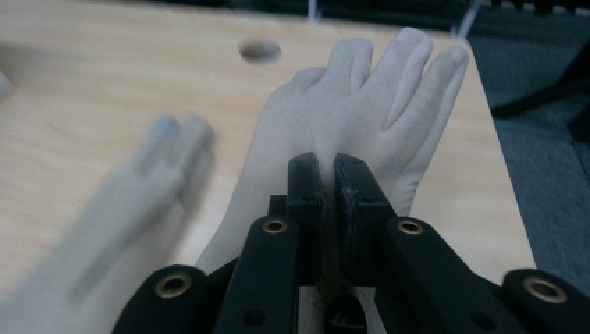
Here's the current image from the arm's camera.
What is the depth value of the surface at 88,50? (in mm) No need to be exact. Just the number.
362
How far is the surface at 295,14 from me, looking through this camera? (in mm) No need to be exact. Just the number.
1678
I want to know how far the surface at 283,249 is from the camera. (in mm) No need to be exact. Just the number.
63
farther from camera: the surface at 230,176 or the surface at 138,28?
surface at 138,28
distance the surface at 88,50 and the surface at 295,14
(in mm) No need to be exact. Just the number.
1515
Give me the depth of the surface at 263,74. (in mm) No need to be exact. Just the number.
334
how far between the surface at 220,88 and the surface at 263,74
(in mm) No need to be exact. Just the number.
50
Give the depth of the surface at 220,88 relative to the camera. (in mm) No need to be exact. Just the number.
318
